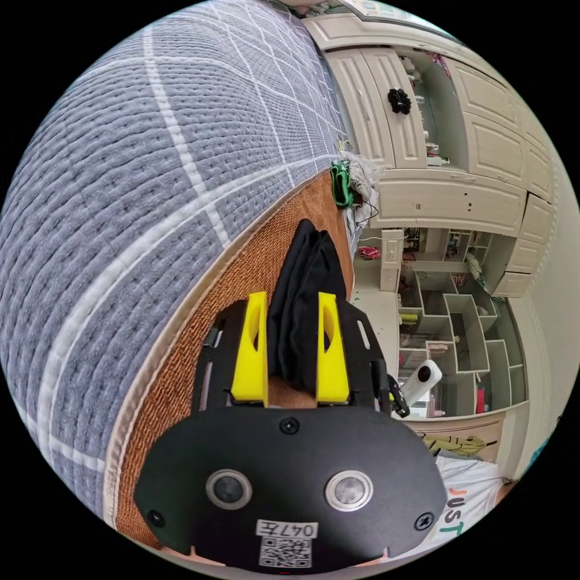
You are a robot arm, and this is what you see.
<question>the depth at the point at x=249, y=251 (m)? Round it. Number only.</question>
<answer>0.27</answer>
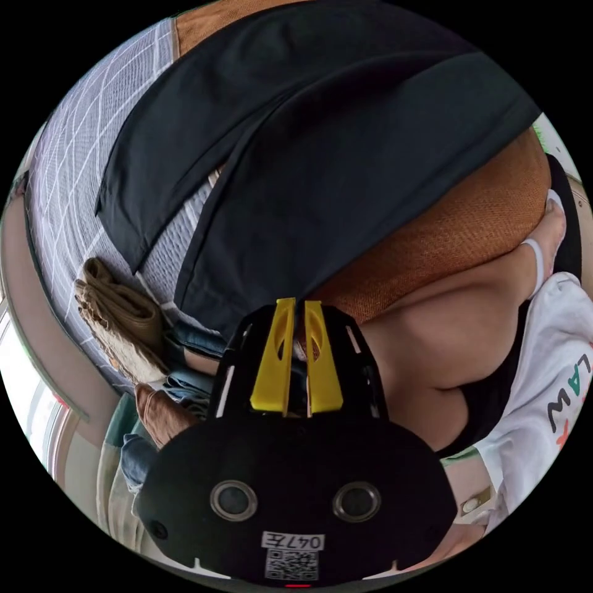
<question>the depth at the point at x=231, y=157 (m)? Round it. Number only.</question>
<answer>0.27</answer>
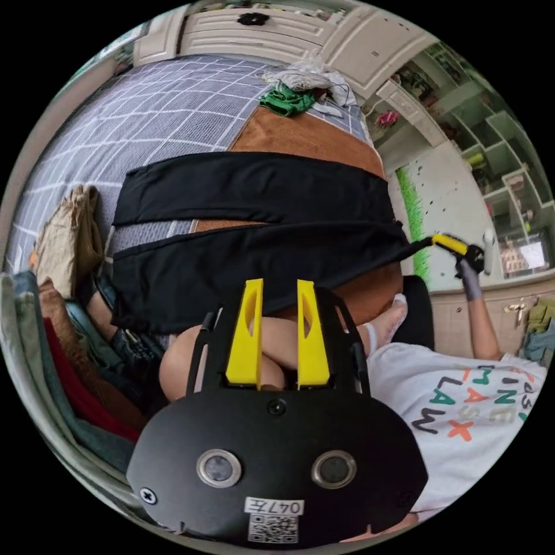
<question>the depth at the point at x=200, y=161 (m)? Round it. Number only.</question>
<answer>0.56</answer>
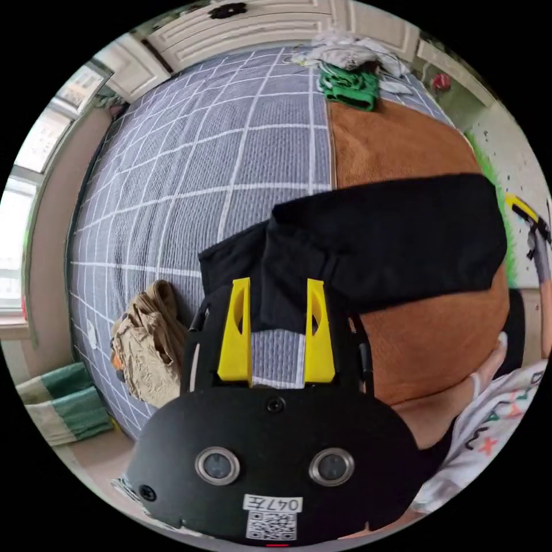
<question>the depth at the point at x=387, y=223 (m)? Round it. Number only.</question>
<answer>0.36</answer>
